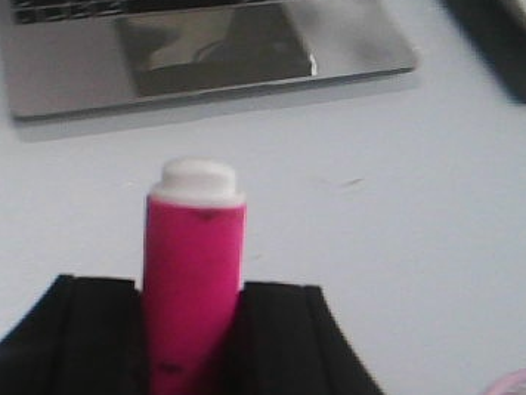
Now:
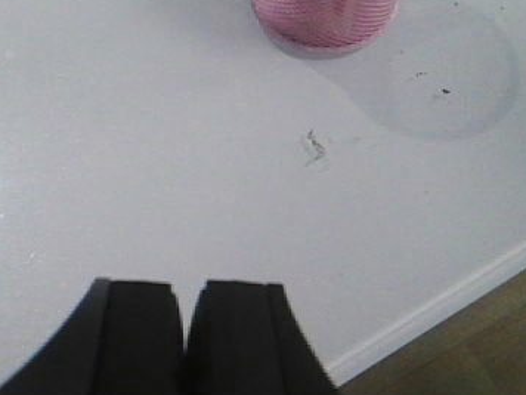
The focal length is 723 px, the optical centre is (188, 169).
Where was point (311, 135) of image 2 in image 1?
out of view
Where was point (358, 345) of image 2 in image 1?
out of view
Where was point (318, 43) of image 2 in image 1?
out of view
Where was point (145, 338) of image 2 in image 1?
on the gripper
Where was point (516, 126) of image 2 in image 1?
out of view
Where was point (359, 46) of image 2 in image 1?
out of view
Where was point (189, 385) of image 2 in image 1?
on the gripper
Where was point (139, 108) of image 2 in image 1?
out of view
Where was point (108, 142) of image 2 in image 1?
out of view
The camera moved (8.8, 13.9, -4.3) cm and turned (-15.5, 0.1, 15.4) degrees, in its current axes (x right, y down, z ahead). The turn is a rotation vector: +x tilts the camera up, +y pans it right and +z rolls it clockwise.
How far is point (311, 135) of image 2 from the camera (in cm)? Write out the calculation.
In image 1: out of view, so can't triangulate
Depth by eye: about 36.6 cm
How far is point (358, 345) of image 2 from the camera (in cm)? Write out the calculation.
In image 1: out of view, so can't triangulate
Depth by eye: about 32.0 cm
